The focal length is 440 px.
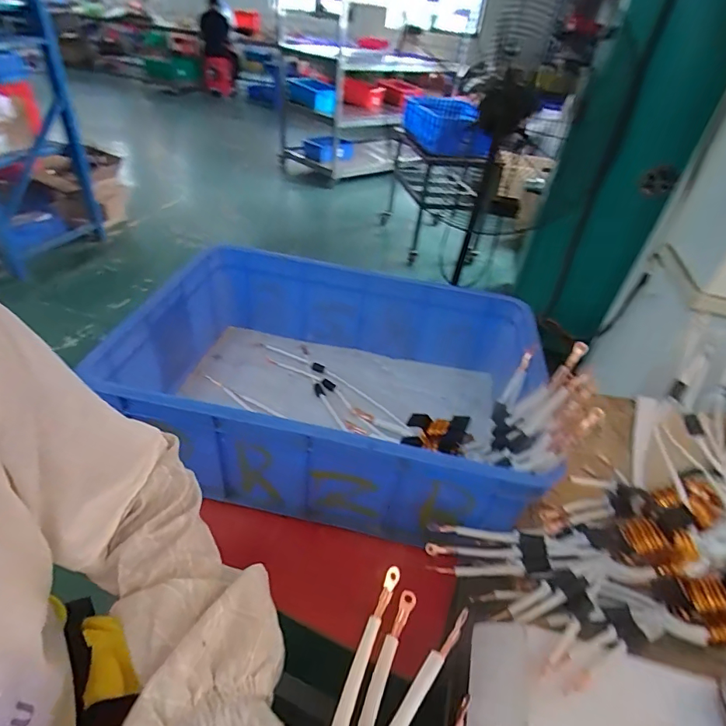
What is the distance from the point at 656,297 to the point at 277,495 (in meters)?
1.378

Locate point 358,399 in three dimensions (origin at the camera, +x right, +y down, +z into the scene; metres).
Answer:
(-0.008, 0.067, 0.818)

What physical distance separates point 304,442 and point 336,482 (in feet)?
0.304

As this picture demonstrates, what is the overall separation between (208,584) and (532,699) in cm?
34.8

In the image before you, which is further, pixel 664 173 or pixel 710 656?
pixel 664 173

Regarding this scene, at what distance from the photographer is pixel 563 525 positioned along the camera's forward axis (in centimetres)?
55.8

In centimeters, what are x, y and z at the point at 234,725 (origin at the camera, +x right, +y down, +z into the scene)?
(-7.0, 19.7, 23.8)

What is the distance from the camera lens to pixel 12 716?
0.200 metres

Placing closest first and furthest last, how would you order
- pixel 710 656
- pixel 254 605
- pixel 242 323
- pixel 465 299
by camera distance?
1. pixel 254 605
2. pixel 710 656
3. pixel 465 299
4. pixel 242 323

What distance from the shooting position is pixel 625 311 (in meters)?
1.522

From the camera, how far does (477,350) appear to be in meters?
0.856

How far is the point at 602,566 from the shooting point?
517 mm

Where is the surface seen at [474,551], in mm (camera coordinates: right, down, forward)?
(142, 239, 557)

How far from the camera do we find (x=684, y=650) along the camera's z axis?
19.71 inches

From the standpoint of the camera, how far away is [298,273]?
82.1 centimetres

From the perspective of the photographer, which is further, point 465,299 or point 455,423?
point 465,299

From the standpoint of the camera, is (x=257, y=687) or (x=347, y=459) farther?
(x=347, y=459)

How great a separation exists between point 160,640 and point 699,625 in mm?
544

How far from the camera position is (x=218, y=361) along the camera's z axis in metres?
0.851

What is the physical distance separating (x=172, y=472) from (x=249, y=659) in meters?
0.150

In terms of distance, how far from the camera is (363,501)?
59.7 cm

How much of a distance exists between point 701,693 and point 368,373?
631 mm

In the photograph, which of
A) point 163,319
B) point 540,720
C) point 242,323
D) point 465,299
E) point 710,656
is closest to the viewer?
point 540,720
